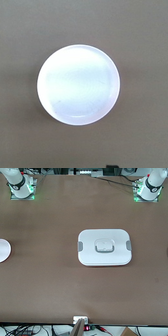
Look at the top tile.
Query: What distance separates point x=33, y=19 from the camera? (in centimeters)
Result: Maybe 54.0 centimeters.
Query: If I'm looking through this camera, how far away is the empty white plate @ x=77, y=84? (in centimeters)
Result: About 57.9 centimeters from the camera.
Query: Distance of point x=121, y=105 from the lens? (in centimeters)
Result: Point x=121, y=105 sits about 60.6 centimeters away.
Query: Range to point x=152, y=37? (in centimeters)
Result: It's 58.2 centimeters away.
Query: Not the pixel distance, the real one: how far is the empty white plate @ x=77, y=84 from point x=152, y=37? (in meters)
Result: That's roughly 0.198 meters.
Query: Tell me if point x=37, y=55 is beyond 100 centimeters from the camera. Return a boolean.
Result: False
